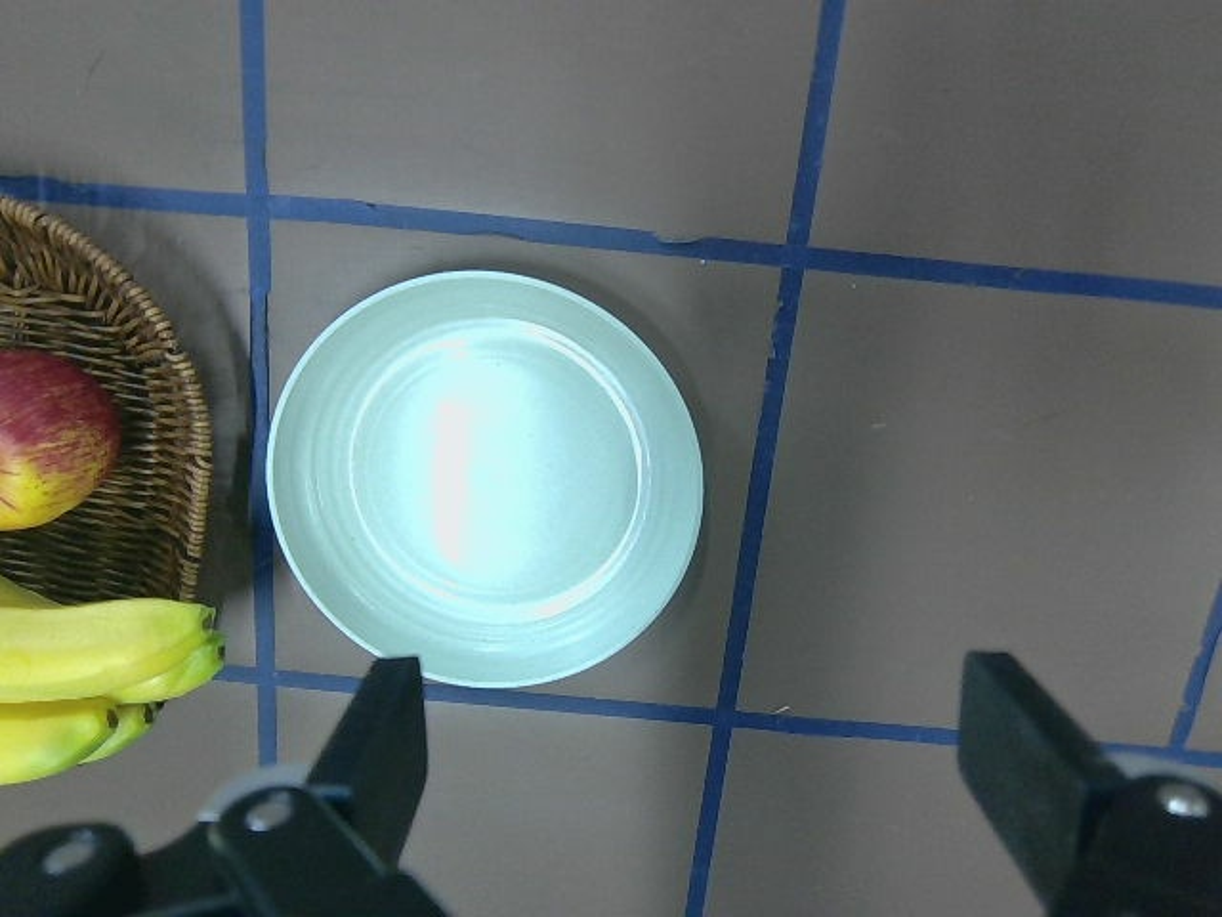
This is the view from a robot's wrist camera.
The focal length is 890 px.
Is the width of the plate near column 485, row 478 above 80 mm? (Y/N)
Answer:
Y
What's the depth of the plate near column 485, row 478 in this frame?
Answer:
Around 42.3 cm
